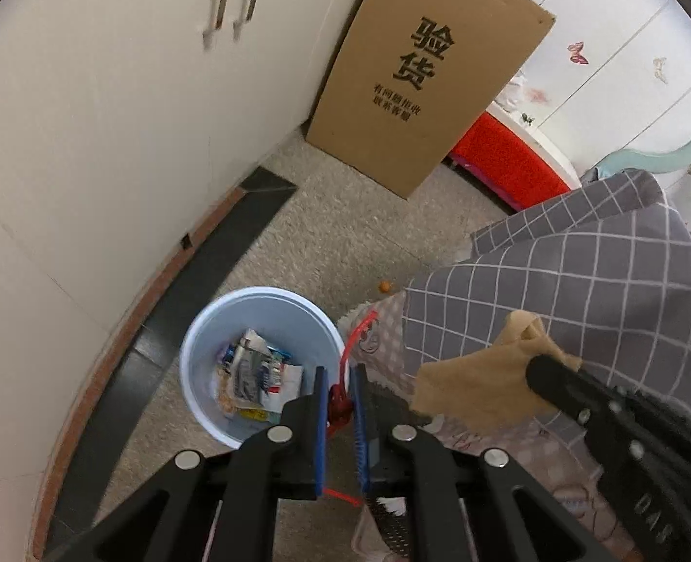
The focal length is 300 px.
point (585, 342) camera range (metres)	0.177
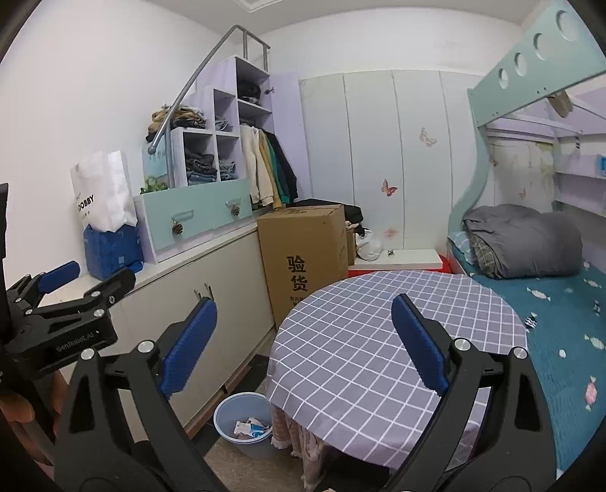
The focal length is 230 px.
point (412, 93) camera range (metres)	1.430
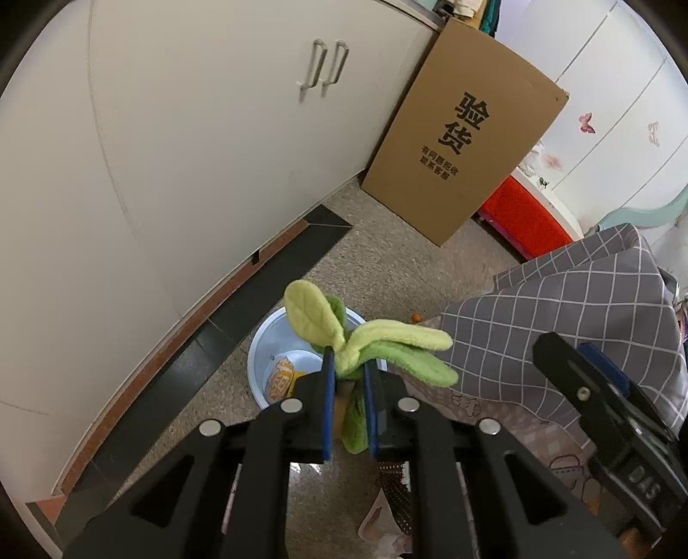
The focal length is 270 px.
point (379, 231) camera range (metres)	1.006
